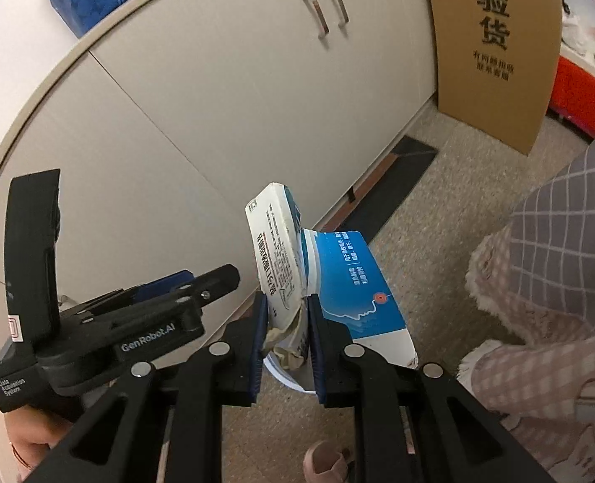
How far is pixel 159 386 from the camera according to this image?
60mm

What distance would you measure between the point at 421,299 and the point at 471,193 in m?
0.39

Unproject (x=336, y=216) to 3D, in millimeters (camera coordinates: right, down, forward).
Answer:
(121, -77, 788)

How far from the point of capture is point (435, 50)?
2.153 ft

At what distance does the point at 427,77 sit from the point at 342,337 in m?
1.01

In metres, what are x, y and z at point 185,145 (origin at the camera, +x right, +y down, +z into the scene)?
(-0.171, -0.148, 0.354)

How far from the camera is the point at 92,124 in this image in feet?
0.76

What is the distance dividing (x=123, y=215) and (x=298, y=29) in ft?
1.43

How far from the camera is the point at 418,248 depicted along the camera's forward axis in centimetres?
68.4

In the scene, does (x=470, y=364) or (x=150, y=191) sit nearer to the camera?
(x=470, y=364)

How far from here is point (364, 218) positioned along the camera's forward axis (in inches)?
30.91

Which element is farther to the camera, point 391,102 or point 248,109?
point 391,102

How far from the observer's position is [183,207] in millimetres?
416

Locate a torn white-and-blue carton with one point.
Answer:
[328,268]

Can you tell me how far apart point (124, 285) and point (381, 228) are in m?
0.69

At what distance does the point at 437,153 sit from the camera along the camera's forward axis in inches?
31.02

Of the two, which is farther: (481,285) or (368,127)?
(368,127)

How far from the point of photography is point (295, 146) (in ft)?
1.69
